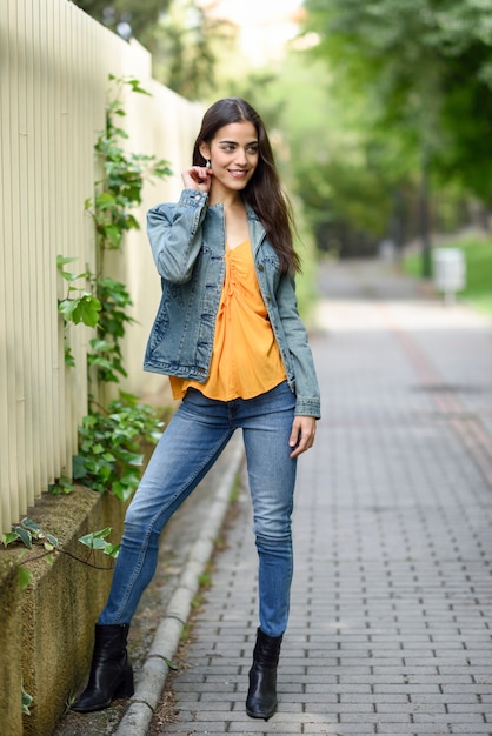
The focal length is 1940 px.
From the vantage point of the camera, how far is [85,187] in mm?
7967

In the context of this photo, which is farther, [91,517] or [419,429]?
[419,429]

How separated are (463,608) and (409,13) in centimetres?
2688

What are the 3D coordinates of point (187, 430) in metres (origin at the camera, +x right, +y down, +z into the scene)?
(-0.20, 0.21, 6.55)

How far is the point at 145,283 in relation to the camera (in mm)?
11449

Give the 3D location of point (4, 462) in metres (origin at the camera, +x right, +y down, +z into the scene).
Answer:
(-0.75, 0.29, 5.97)

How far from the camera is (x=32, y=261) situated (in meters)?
6.54

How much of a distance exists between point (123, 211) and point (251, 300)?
2462 millimetres

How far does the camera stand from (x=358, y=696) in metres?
7.14

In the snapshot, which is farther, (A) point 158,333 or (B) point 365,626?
(B) point 365,626

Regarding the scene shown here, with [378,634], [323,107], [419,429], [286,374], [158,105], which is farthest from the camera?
[323,107]

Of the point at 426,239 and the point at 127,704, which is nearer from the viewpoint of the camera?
the point at 127,704

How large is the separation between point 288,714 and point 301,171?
214 feet

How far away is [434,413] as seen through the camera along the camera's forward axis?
61.2ft

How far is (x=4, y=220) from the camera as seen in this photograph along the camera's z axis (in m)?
6.00

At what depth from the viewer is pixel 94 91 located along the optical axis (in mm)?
8354

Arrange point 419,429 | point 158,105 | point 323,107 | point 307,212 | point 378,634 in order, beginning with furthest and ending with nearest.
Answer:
point 323,107, point 307,212, point 419,429, point 158,105, point 378,634

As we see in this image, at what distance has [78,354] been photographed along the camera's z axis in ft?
25.1

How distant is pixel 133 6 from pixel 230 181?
1477 centimetres

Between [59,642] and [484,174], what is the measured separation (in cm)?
4113

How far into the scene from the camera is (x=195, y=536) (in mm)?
11141

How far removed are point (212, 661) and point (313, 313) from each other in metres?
25.8

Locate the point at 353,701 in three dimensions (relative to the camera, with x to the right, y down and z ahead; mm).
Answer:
(393, 1216, 7062)
